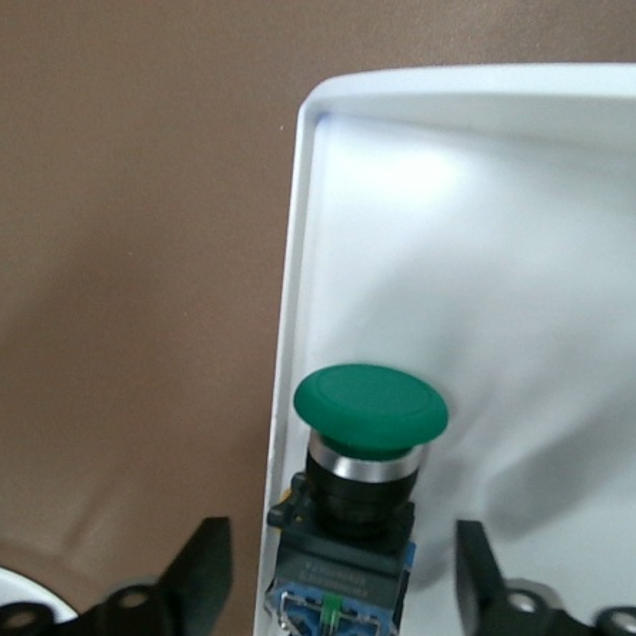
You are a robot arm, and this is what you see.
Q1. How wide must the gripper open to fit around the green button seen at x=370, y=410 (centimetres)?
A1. 4.3 centimetres.

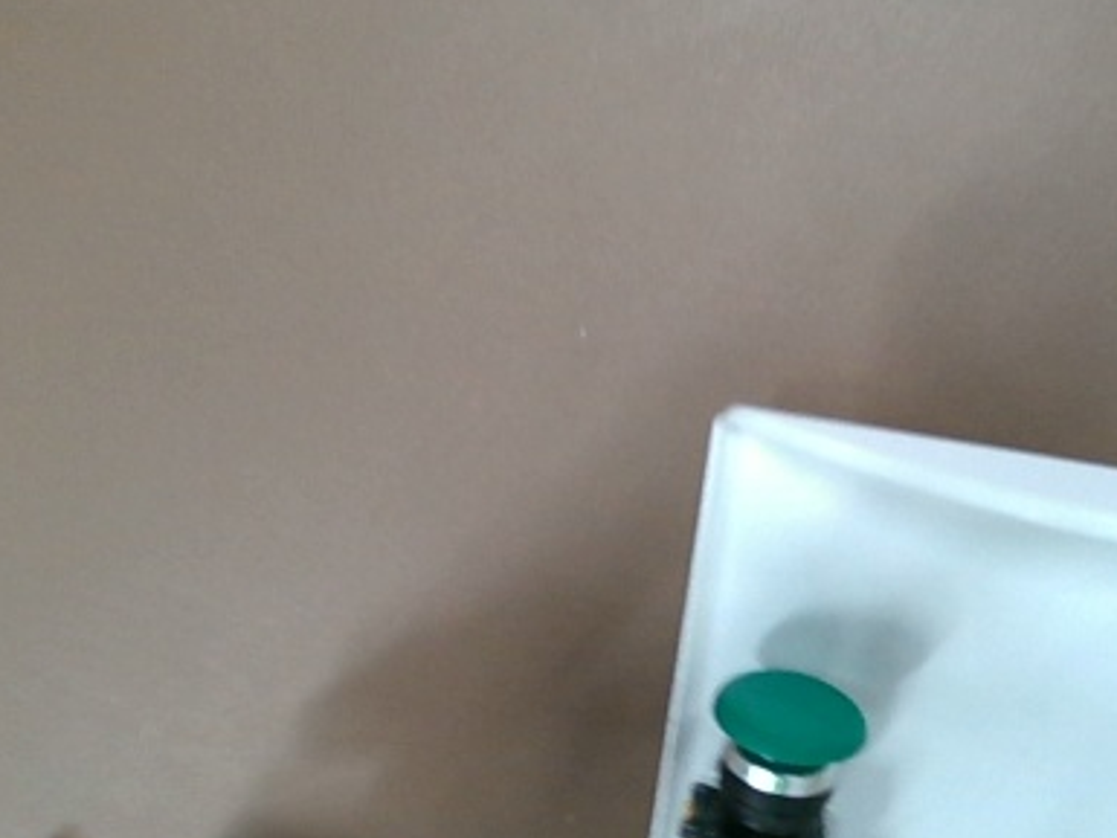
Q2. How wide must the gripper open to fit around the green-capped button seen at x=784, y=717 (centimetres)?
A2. 3.7 centimetres.

